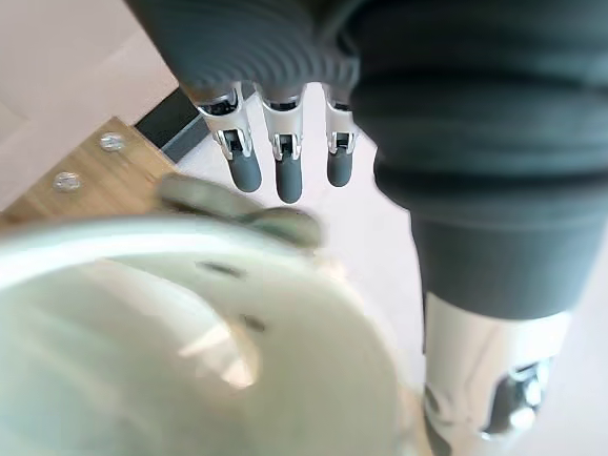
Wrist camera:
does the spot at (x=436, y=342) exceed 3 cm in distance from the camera Yes
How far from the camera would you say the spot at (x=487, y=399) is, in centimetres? 6 cm
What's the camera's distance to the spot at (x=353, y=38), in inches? 2 in
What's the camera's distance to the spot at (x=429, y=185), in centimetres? 5 cm
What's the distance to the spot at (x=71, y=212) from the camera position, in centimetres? 12 cm
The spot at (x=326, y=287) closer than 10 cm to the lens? Yes
